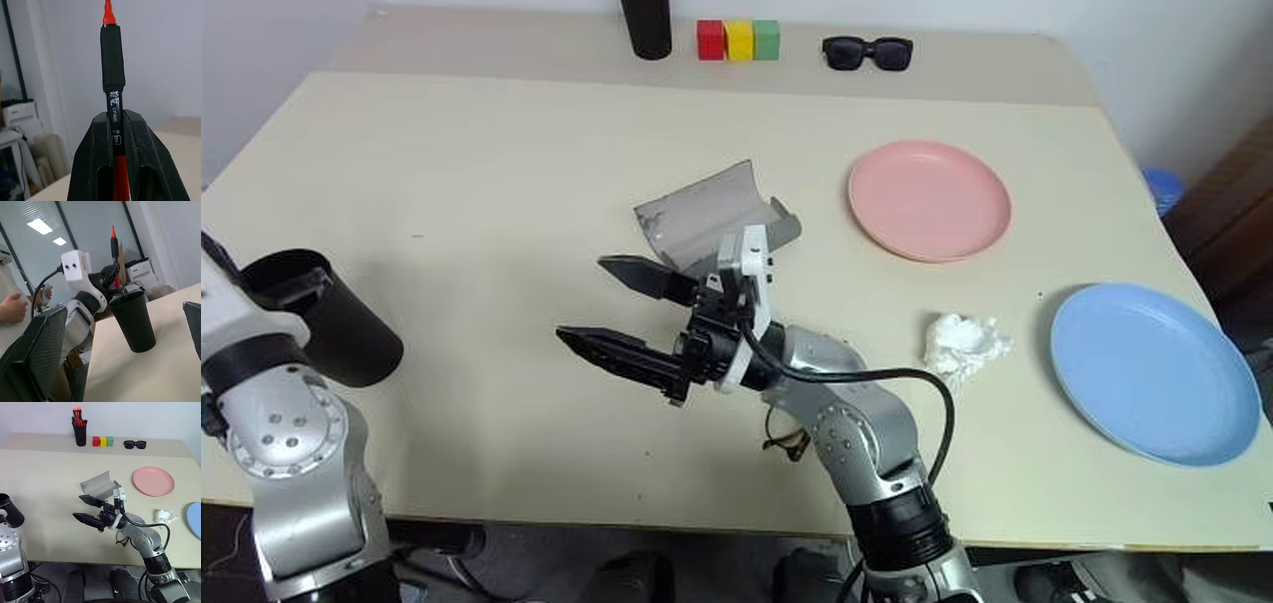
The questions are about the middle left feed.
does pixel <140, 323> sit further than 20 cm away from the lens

yes

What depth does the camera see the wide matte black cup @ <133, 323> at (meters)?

0.321 m

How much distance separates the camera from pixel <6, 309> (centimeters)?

60.4 cm

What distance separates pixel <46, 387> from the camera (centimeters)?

7.0 cm

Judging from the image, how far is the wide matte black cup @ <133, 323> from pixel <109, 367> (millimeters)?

106 mm

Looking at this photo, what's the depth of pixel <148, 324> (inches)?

12.9 in

